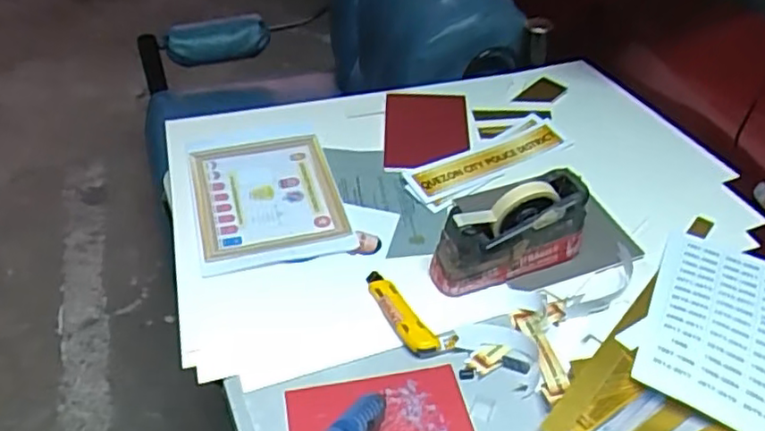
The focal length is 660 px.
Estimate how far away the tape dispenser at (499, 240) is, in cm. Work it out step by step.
Edge pixels: (432, 255), (586, 209)
Real span ≈ 20.5 cm
Apparent span = √((586 − 432)² + (255 − 209)²) = 161 px
Depth = focal length × real span ÷ apparent span = 660 × 20.5 ÷ 161 = 84.0 cm
